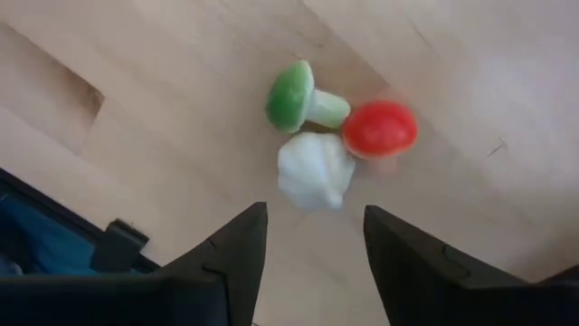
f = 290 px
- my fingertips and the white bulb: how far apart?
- 1.9cm
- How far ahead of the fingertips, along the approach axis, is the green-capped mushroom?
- 1.9cm
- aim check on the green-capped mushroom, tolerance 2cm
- no
